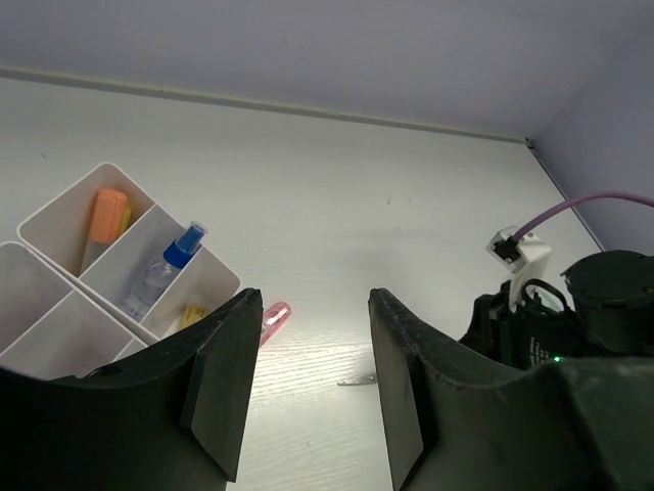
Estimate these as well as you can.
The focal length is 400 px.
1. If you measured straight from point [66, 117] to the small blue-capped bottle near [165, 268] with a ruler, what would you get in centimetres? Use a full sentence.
The actual distance between point [66, 117] and the small blue-capped bottle near [165, 268] is close to 30.8cm.
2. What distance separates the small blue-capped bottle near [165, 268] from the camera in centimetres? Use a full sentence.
In this image, the depth of the small blue-capped bottle near [165, 268] is roughly 35.1cm.
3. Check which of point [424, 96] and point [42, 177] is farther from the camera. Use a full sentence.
From the camera's viewpoint, the farther of point [424, 96] and point [42, 177] is point [424, 96].
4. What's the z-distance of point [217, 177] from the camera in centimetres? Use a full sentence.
Relative to the camera, point [217, 177] sits at a depth of 53.6cm.
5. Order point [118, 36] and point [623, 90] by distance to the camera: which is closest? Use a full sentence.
Between point [623, 90] and point [118, 36], the nearer to the camera turns out to be point [118, 36].
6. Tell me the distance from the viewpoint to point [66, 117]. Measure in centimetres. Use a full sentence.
The distance between the lens and point [66, 117] is 50.5cm.
